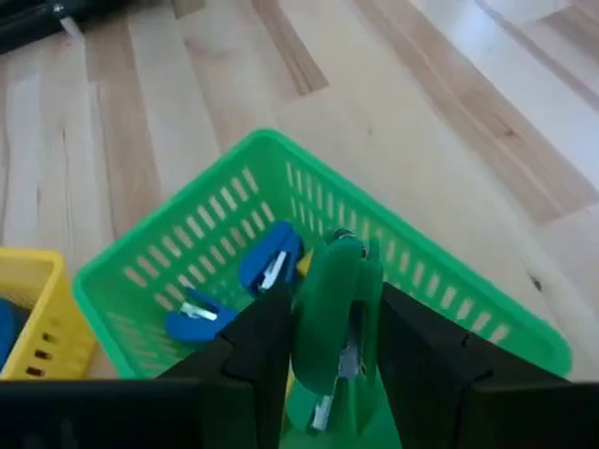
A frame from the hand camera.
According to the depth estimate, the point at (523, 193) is 0.21 m from the camera.
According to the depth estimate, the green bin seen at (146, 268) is 0.18 m from the camera.
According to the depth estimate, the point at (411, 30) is 0.30 m from the camera.
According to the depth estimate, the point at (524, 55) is 0.26 m from the camera.
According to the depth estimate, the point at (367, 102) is 0.27 m from the camera.
